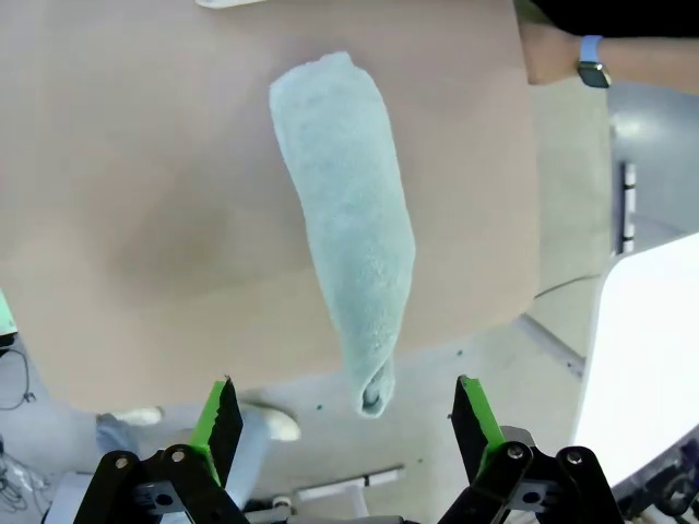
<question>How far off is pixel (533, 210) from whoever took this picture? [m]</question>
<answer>0.393 m</answer>
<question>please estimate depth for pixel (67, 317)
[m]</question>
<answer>0.340 m</answer>
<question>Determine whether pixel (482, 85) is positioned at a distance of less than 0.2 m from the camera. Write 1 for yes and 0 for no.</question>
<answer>0</answer>
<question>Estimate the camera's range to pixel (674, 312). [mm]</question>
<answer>526 mm</answer>
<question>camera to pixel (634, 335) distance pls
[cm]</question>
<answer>51.2 cm</answer>
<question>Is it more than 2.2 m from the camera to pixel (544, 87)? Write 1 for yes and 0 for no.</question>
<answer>0</answer>
